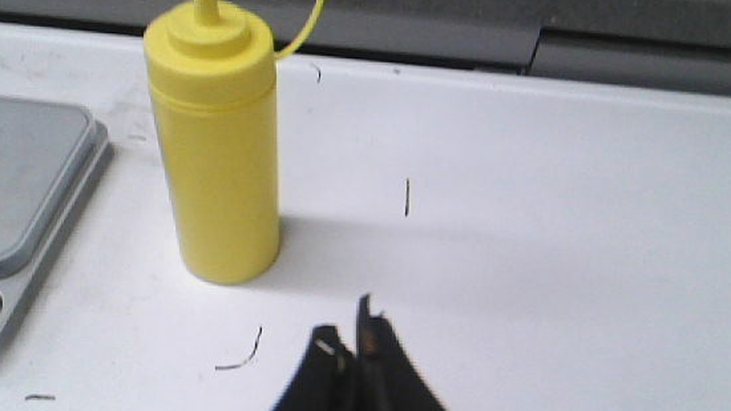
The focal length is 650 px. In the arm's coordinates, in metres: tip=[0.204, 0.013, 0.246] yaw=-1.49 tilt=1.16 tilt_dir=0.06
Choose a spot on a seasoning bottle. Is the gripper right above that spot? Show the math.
Seasoning bottle: pixel (214, 144)
Where the gripper would land: below the picture
Offset right in the picture ~ -0.063 m
Offset up in the picture ~ 0.187 m
Picture right, in the arm's axes = (cos(yaw), sin(yaw)) = (cos(-1.49), sin(-1.49)) = (0.081, -0.997)
Picture up, in the arm's axes = (-sin(yaw), cos(yaw)) = (0.997, 0.081)
Move = offset right * picture right + offset up * picture up = -0.063 * (0.081, -0.997) + 0.187 * (0.997, 0.081) = (0.181, 0.078) m
New position = tip + move = (0.204, 0.013) + (0.181, 0.078) = (0.385, 0.091) m
Distance to move = sqrt(0.181**2 + 0.078**2) = 0.197 m
Lined up (within 0.02 m)? 0.197 >= 0.02, so no
